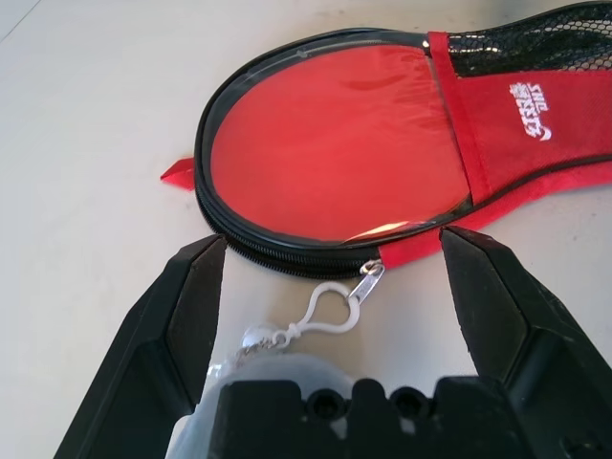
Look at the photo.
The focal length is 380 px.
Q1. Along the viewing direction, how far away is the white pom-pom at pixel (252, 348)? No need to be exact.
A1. 19cm

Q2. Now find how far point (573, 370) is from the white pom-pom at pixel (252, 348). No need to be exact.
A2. 15cm

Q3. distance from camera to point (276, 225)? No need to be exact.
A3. 22cm

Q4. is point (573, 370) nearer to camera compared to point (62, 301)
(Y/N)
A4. Y

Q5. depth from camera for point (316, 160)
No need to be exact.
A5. 24cm

